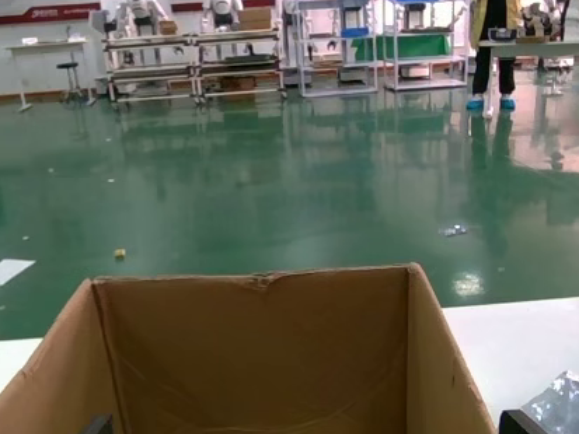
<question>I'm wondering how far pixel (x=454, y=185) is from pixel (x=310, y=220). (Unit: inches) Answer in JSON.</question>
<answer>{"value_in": 38.0}</answer>
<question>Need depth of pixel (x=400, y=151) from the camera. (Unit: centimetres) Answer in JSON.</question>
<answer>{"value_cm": 399.5}</answer>
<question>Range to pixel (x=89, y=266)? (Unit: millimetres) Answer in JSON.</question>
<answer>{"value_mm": 2575}</answer>
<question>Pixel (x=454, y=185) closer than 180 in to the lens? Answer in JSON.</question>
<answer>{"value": true}</answer>
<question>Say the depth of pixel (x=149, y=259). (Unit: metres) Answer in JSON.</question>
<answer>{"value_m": 2.609}</answer>
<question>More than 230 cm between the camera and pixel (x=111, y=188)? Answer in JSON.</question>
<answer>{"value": true}</answer>
